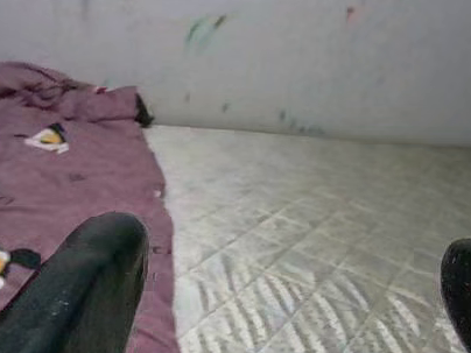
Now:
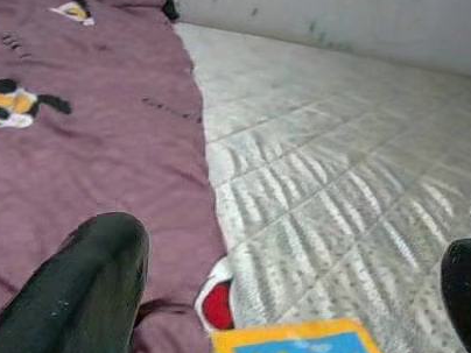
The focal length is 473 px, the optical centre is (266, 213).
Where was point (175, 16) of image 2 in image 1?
[149, 121]
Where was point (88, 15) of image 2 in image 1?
[62, 141]
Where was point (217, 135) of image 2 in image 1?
[187, 266]
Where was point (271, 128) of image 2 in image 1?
[239, 248]
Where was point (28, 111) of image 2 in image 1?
[0, 273]
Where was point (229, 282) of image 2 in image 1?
out of view
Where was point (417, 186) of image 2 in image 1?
[384, 301]
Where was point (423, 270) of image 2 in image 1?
out of view
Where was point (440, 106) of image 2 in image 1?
[409, 190]
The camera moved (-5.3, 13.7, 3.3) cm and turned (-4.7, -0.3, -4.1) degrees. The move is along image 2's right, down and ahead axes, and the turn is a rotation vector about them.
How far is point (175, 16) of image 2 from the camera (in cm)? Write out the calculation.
In image 1: (149, 121)
Lens distortion: small
Corrected for the turn = (149, 121) rotated by (4.7, 0.3, 4.1) degrees = (158, 72)
Shift in y = 72 - 16 = 56 px
Pixels from centre = 72 - 213 = -141 px
Depth = (focal length * move down - pixels from centre * move ahead) / shift = (473 * 13.7 - (-141) * 3.3) / 56 = (6480.1 - (-465.3)) / 56 = 6945.4 / 56 = 124.0 cm
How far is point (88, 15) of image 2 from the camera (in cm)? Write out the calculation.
In image 1: (62, 141)
Lens distortion: small
Corrected for the turn = (62, 141) rotated by (4.7, 0.3, 4.1) degrees = (69, 86)
Shift in y = 86 - 15 = 71 px
Pixels from centre = 86 - 213 = -127 px
Depth = (focal length * move down - pixels from centre * move ahead) / shift = (473 * 13.7 - (-127) * 3.3) / 71 = (6480.1 - (-419.1)) / 71 = 6899.2 / 71 = 97.2 cm
